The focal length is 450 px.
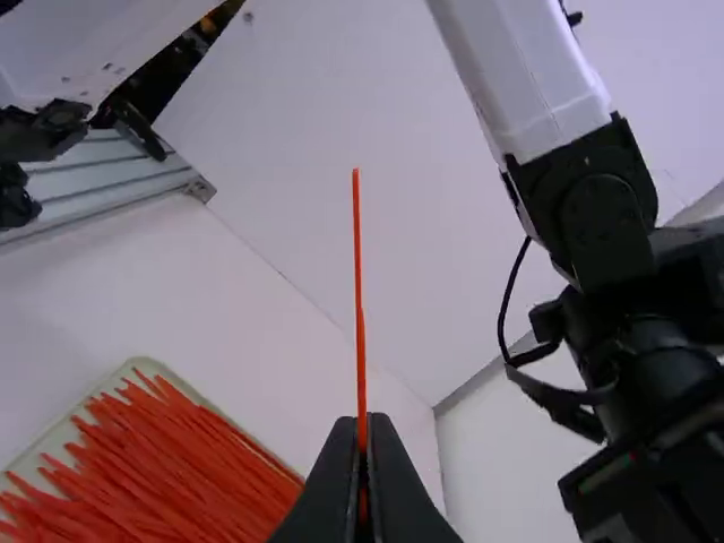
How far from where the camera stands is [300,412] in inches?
23.67

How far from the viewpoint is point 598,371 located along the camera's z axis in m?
0.220

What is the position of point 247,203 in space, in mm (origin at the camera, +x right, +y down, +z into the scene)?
(-214, -136, 816)

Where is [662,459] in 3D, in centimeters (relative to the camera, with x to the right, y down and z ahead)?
(11.5, 7.0, 16.9)

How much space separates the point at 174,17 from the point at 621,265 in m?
0.297

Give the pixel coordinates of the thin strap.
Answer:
[359,293]

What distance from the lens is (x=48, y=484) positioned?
318 mm

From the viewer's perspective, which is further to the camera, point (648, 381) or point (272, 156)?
point (272, 156)

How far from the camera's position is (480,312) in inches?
33.96

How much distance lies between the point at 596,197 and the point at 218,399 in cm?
44.3

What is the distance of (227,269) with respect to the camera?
723 mm

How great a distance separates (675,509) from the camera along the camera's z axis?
160mm

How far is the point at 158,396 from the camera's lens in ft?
1.449

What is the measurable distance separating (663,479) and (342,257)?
700mm

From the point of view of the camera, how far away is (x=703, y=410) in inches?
6.53

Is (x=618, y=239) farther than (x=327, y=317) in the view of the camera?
No

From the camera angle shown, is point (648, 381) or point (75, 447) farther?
point (75, 447)

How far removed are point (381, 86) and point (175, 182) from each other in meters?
0.375
